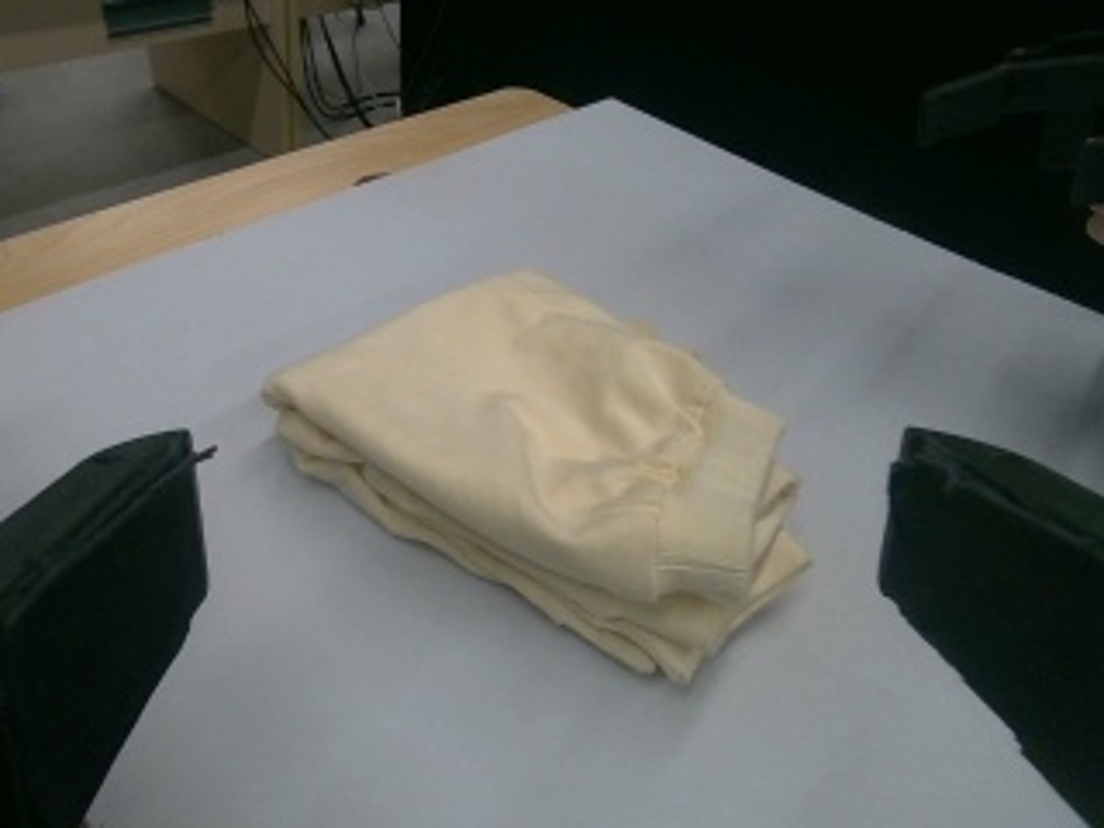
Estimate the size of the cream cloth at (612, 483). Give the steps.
True span ≈ 19.8 cm
Edge pixels: (355, 338), (788, 582)
Span in pixels = √((788 − 355)² + (582 − 338)²) = 497 px
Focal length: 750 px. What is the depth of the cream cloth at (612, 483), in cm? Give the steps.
Depth = focal length × true span ÷ span in pixels = 750 × 19.8 ÷ 497 = 29.9 cm
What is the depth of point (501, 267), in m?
0.45
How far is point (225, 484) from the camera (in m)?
0.31
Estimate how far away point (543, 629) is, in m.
0.28
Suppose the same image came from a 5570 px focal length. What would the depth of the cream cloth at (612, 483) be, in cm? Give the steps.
Depth = focal length × true span ÷ span in pixels = 5570 × 19.8 ÷ 497 = 221.9 cm
